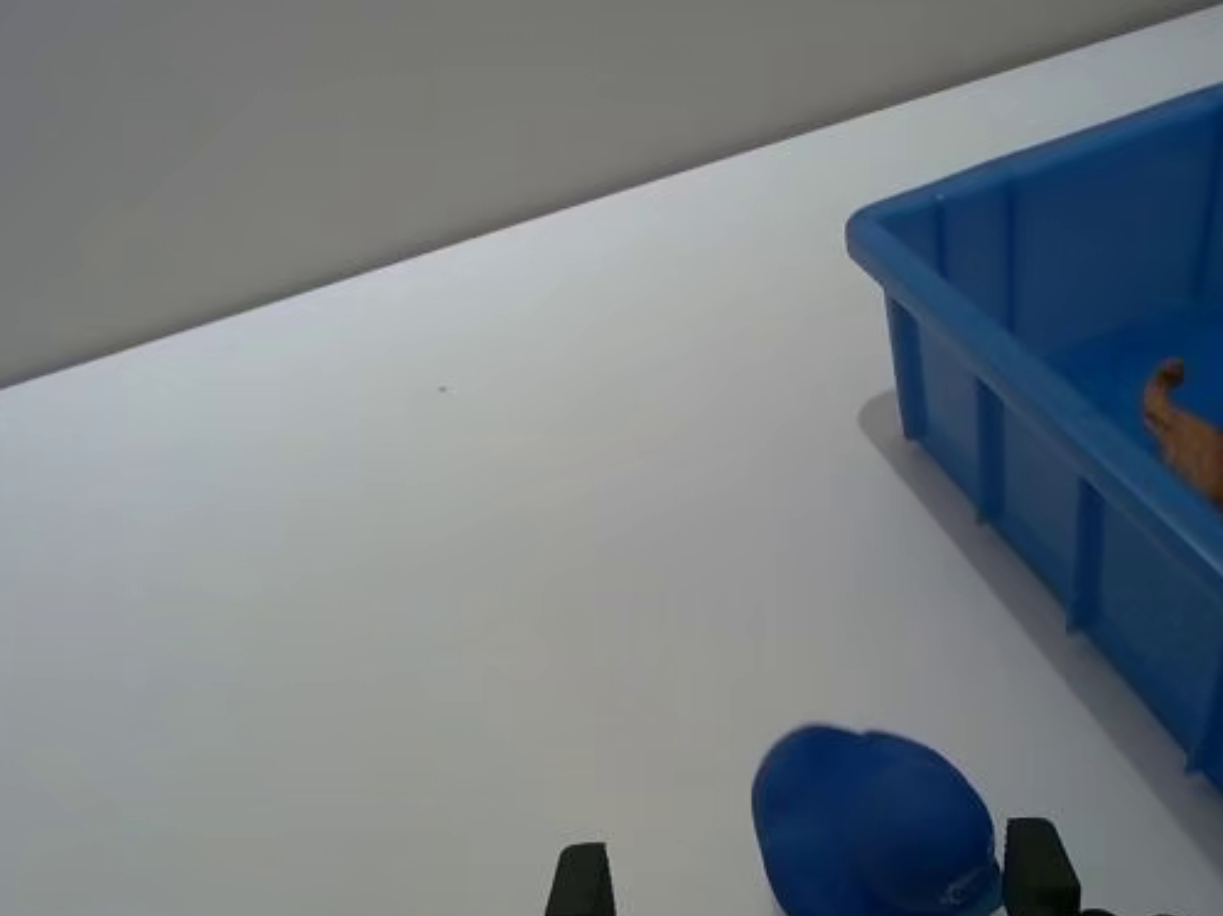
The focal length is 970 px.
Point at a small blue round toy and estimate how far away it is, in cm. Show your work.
Position in the image: (875, 833)
Endpoints: (763, 853), (990, 824)
Size in pixels = √((990 − 763)² + (853 − 824)²) = 229 px
Real size ≈ 4.4 cm
Distance = focal length × real size / size in pixels = 970 × 4.4 / 229 = 18.6 cm
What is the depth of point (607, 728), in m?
0.251
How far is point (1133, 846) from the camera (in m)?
0.203
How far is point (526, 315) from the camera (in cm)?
38.9
